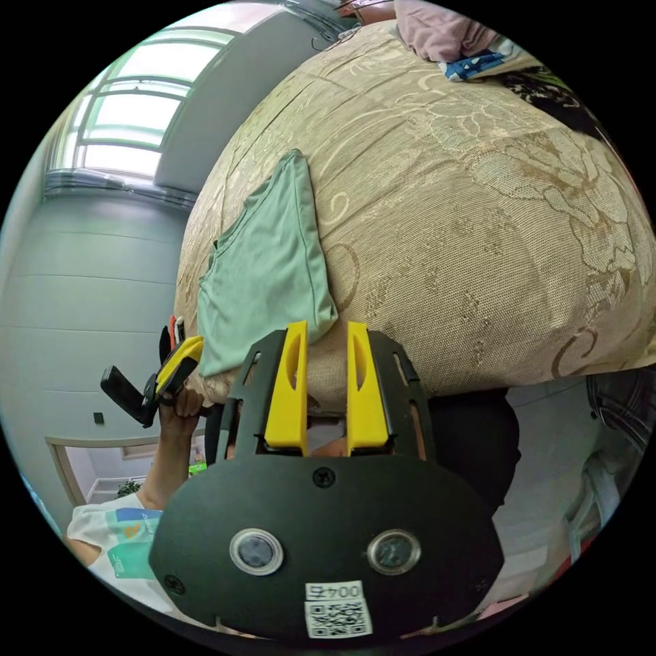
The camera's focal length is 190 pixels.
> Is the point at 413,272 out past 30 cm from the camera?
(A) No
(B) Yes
A
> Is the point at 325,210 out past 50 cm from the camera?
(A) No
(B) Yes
A
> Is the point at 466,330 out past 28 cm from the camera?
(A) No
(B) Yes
A
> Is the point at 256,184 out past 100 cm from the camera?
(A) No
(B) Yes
A
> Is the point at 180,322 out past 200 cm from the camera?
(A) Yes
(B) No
B
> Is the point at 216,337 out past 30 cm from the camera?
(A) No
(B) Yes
B
